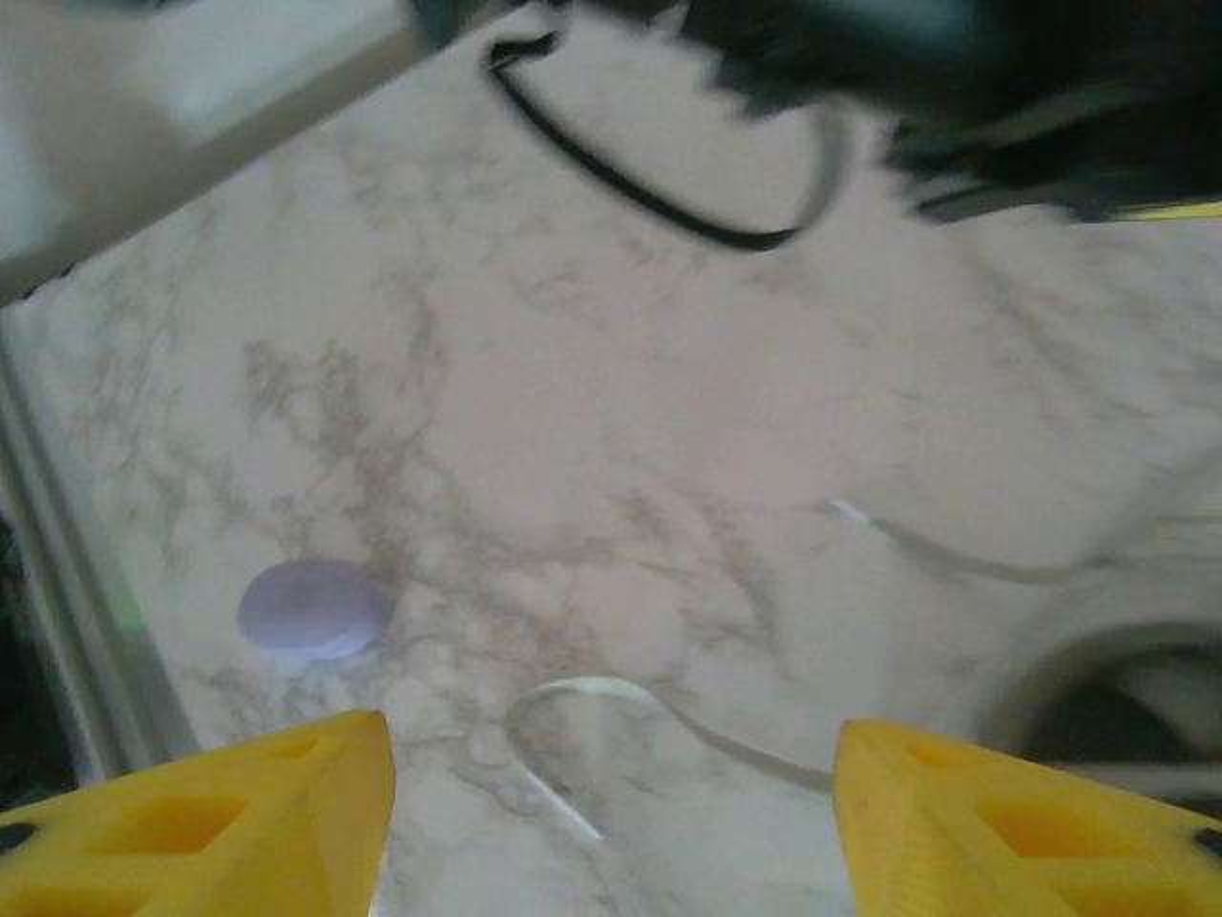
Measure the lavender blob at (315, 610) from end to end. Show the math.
True size ≈ 6.4 cm
Edges: (237, 610), (392, 610)
Size in the image = 392 − 237 = 155 px
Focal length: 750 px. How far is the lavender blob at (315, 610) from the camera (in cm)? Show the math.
Depth = focal length × true size / size in the image = 750 × 6.4 / 155 = 31.0 cm
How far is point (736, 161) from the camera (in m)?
0.456
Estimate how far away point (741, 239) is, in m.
0.422
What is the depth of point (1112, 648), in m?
0.208
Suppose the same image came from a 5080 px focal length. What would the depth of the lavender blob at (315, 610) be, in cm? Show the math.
Depth = focal length × true size / size in the image = 5080 × 6.4 / 155 = 209.8 cm
